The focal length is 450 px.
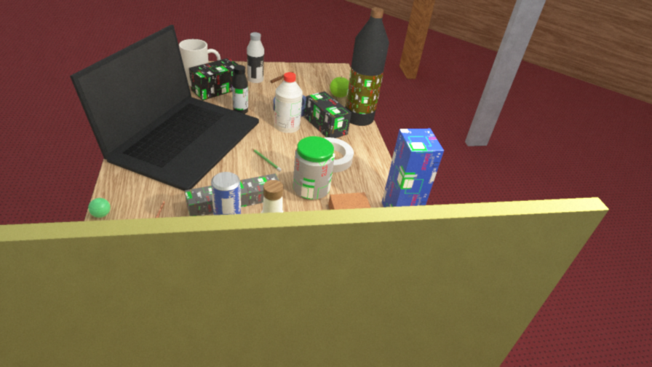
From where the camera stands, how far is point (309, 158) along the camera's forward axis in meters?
0.950

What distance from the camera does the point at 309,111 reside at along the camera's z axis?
1.248 m

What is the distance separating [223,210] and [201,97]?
1.797 ft

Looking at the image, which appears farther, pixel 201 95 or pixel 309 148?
pixel 201 95

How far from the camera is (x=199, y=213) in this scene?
0.945 meters

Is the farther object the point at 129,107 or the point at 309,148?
the point at 129,107

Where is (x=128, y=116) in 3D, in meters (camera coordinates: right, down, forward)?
(-0.470, -0.160, 1.079)

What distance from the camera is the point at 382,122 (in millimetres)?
2931

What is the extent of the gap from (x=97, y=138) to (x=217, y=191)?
378 mm

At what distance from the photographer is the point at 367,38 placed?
1.129 m

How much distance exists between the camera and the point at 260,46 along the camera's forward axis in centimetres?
134.2

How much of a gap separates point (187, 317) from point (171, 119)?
31.25 inches

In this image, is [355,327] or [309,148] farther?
[309,148]

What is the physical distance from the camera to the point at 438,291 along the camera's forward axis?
55.9cm

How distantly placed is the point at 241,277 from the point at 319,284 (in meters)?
0.088

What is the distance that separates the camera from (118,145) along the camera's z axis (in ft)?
3.501

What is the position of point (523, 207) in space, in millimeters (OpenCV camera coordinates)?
(216, 27, 495)

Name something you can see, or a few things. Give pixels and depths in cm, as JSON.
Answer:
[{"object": "bottle", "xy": [240, 89], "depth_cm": 121.3}, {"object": "laptop", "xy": [156, 113], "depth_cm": 116.7}, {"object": "jar", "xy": [313, 167], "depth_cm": 96.0}]
